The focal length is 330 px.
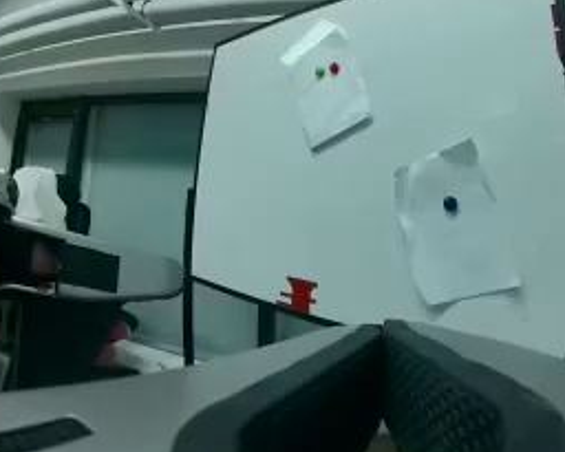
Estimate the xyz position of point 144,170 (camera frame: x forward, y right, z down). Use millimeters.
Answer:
(2476, -1014, -370)

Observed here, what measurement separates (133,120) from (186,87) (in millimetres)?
592

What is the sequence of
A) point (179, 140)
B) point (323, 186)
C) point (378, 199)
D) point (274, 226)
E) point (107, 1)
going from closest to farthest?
1. point (378, 199)
2. point (323, 186)
3. point (274, 226)
4. point (107, 1)
5. point (179, 140)

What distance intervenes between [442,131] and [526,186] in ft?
0.69

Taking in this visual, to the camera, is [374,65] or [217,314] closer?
[374,65]

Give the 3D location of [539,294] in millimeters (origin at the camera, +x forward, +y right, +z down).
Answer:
(480, 440, 144)

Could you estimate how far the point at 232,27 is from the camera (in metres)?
1.70

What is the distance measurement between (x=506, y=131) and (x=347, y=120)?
38.9 centimetres

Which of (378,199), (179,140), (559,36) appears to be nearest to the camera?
(559,36)

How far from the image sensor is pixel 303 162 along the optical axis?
89.2 centimetres

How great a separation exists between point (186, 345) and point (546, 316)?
1206 mm

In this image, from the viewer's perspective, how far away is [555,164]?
1.480 ft

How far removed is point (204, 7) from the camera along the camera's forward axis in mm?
1480

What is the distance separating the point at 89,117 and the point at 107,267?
3.08m

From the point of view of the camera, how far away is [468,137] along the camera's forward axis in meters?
0.57

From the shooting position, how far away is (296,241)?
2.962 ft

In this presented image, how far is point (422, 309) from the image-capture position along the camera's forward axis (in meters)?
0.65

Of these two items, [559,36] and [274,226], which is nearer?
[559,36]

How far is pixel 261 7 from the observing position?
1400 mm

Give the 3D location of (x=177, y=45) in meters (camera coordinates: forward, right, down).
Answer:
(1.945, -0.708, -1.079)

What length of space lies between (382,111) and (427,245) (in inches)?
12.92

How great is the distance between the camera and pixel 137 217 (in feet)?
8.21

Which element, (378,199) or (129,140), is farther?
(129,140)
